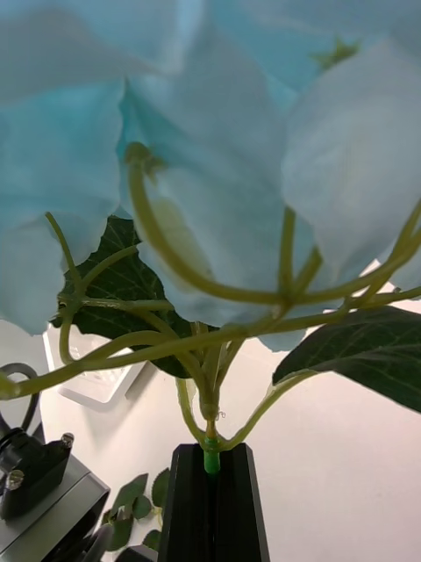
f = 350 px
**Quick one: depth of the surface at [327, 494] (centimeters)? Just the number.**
31.5

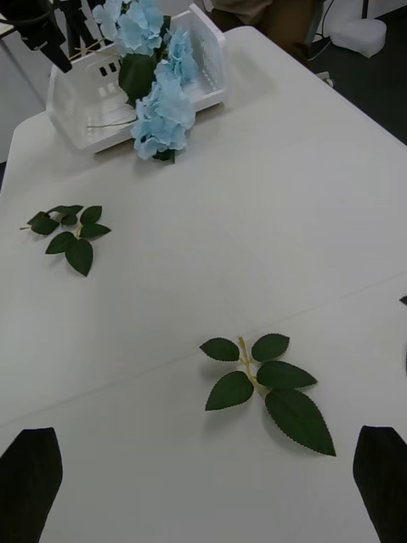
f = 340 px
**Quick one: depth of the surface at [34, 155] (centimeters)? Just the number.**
81.1

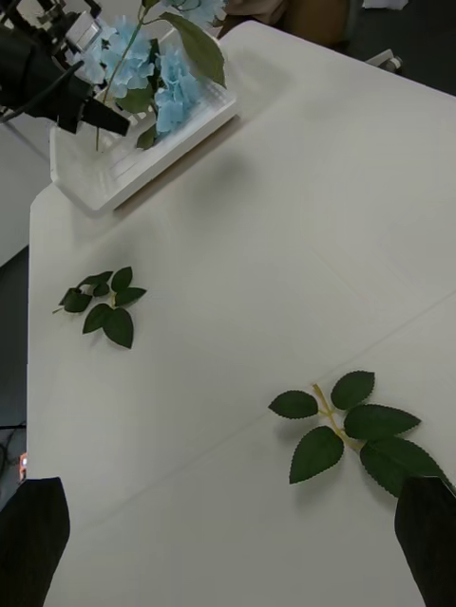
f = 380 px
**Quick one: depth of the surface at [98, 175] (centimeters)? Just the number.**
83.9

